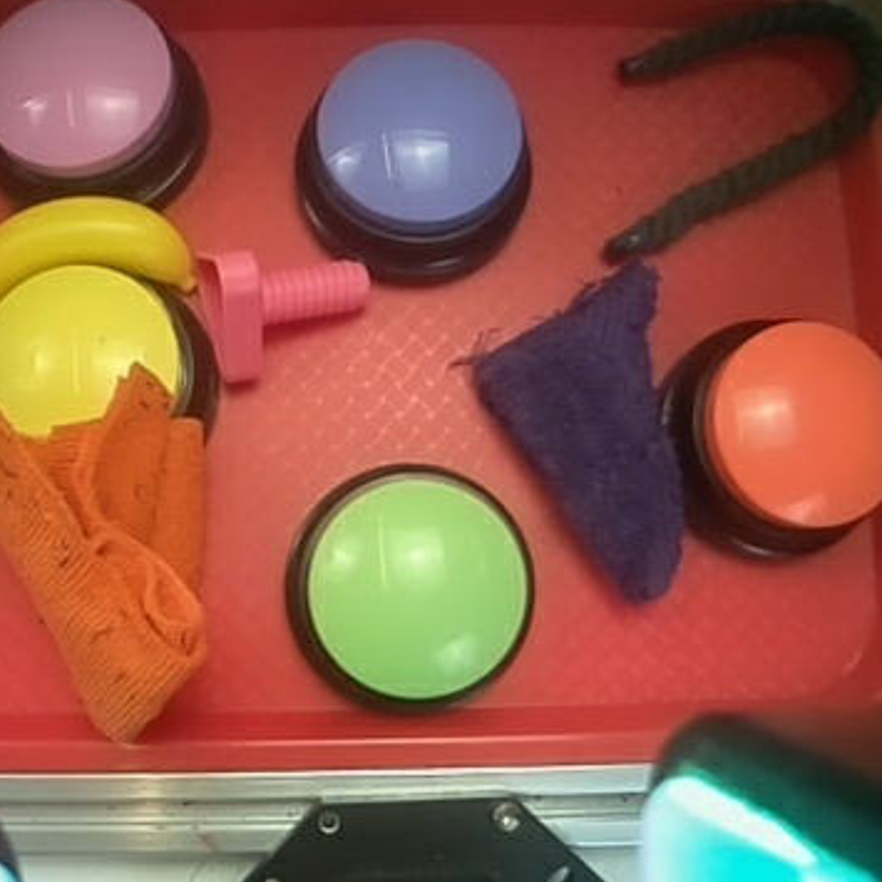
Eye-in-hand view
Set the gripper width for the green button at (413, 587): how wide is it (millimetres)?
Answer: 83
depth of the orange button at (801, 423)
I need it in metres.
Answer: 0.269
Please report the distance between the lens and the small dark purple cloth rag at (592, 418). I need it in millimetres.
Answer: 282
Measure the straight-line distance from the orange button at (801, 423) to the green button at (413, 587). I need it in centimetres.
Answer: 14.2
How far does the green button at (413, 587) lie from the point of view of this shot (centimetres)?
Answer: 26.7
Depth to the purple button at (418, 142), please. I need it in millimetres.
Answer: 278
